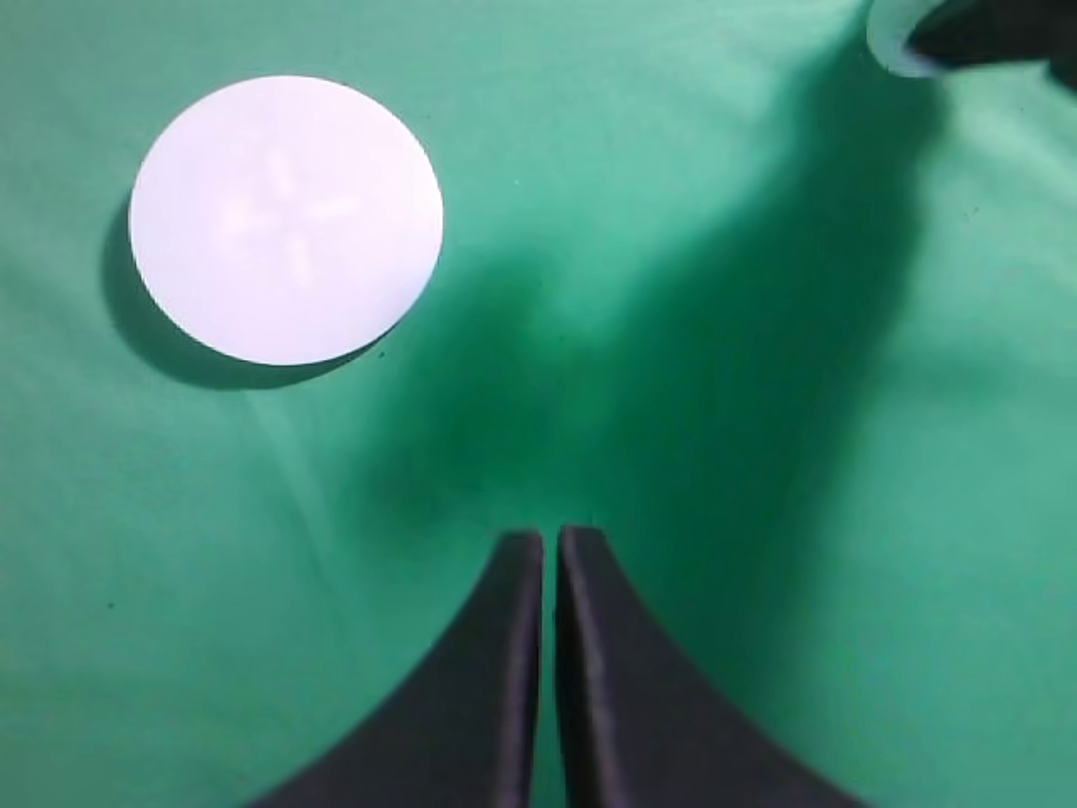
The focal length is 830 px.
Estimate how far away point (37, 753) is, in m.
0.300
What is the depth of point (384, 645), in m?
0.302
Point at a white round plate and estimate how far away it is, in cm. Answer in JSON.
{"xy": [286, 223], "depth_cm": 32.7}
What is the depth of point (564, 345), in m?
0.320
